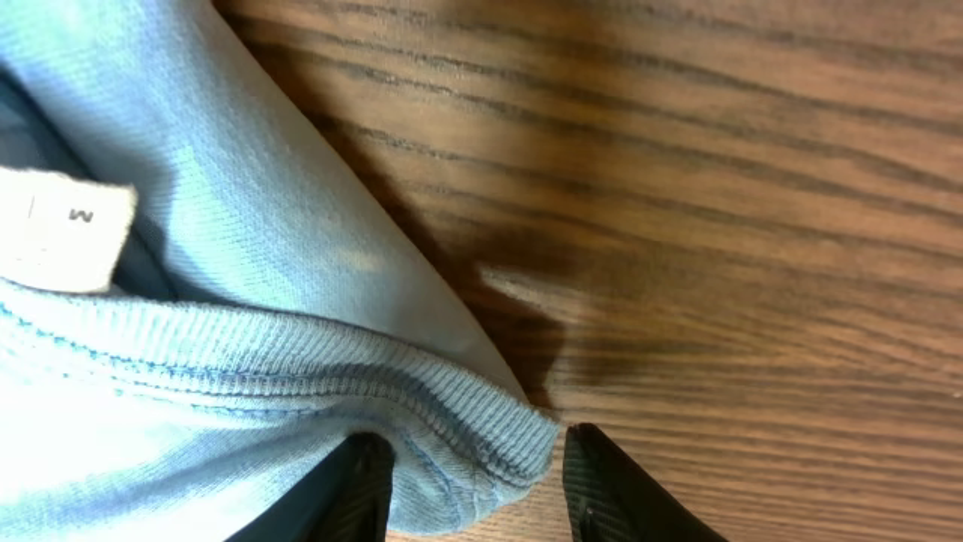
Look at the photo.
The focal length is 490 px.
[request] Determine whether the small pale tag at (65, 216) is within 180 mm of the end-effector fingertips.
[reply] yes
